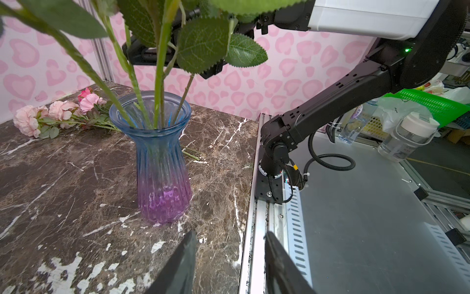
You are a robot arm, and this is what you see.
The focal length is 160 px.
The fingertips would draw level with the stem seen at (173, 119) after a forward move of 16.1 centimetres.
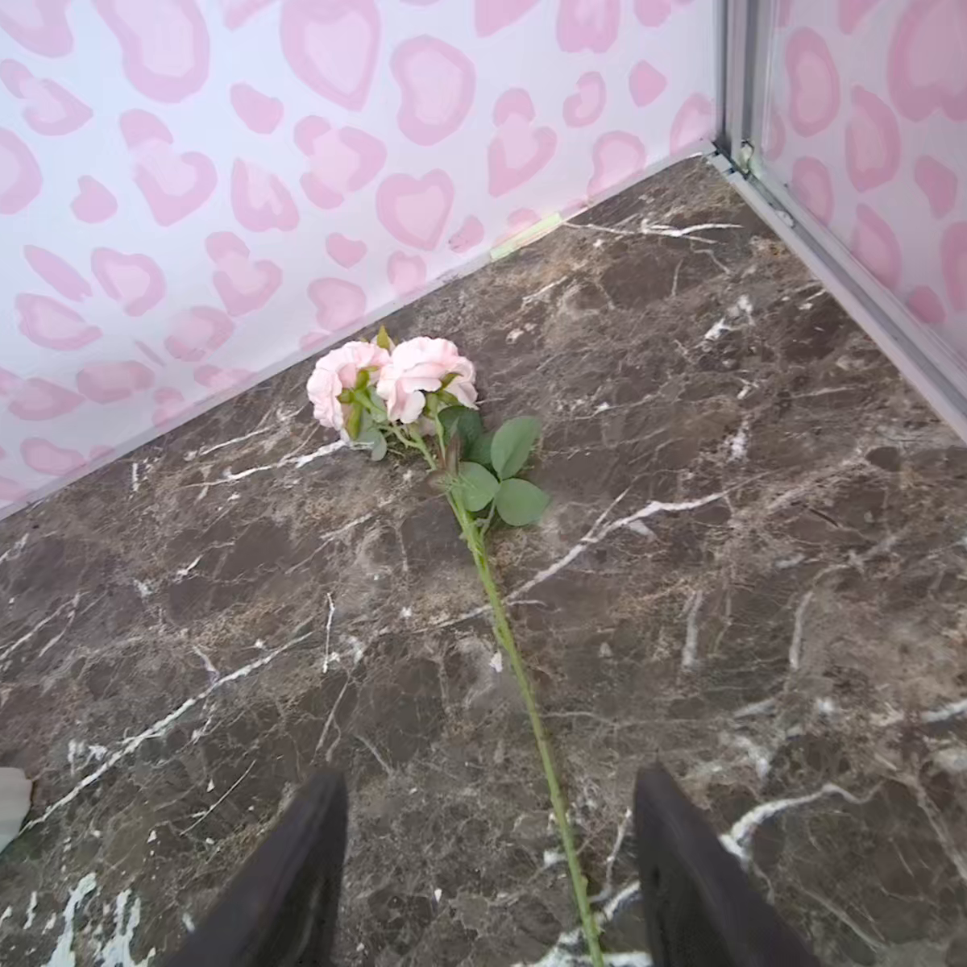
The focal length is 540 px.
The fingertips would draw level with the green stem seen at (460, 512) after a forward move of 25.8 centimetres.
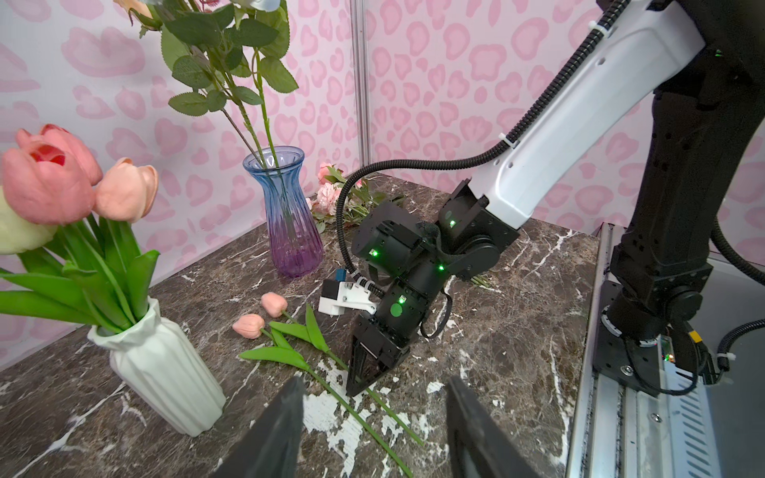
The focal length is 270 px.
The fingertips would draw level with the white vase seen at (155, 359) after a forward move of 11.8 centimetres.
